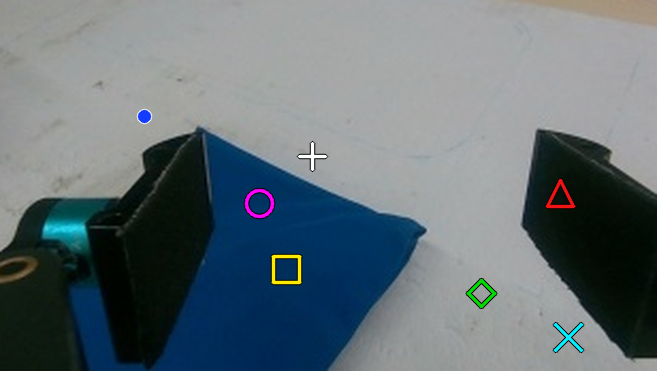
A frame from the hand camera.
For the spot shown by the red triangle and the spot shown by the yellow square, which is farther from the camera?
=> The spot shown by the yellow square, I'd say.
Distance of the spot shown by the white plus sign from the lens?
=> Looks like 29.3 cm.
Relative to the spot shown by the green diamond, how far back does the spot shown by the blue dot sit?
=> The spot shown by the blue dot sits 12.9 cm further back.
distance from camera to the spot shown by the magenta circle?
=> The spot shown by the magenta circle sits about 26.3 cm away.
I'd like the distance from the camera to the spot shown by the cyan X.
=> Looks like 19.9 cm.
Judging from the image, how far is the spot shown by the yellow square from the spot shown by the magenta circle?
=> roughly 4.9 cm
